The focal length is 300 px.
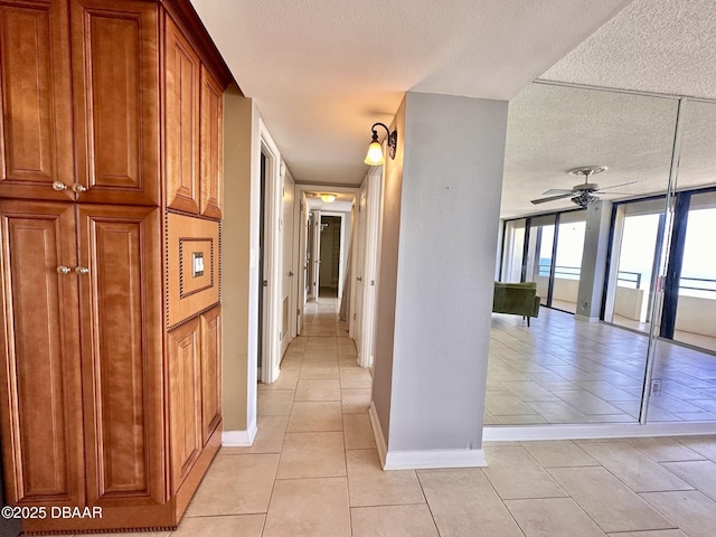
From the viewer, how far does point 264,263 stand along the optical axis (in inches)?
107

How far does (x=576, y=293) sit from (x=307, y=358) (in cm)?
469

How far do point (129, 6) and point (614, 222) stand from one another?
5771 mm

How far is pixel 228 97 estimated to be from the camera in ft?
5.80

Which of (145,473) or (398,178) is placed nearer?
(145,473)

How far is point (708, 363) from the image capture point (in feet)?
10.6

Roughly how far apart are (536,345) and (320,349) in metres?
2.61

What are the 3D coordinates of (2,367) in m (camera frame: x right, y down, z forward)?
(-1.37, 0.38, 1.16)

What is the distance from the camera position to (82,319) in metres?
1.18

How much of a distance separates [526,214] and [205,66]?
17.1 feet

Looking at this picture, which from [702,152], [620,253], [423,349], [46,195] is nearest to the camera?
[46,195]

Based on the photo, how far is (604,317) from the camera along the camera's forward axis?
4.49m

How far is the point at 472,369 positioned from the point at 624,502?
97 cm

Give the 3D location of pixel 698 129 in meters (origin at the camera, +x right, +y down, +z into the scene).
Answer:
(2.55, -1.04, 2.26)

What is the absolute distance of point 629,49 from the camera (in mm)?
1554

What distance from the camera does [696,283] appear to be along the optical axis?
3.16 m

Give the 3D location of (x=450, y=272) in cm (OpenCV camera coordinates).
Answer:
(53, 2, 172)

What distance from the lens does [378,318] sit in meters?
2.21

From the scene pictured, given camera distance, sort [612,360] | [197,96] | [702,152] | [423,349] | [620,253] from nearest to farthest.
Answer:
[197,96] → [423,349] → [702,152] → [612,360] → [620,253]

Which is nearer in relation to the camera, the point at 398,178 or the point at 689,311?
the point at 398,178

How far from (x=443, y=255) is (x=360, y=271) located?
202 centimetres

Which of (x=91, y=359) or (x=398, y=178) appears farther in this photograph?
(x=398, y=178)

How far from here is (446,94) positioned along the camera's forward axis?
1633mm
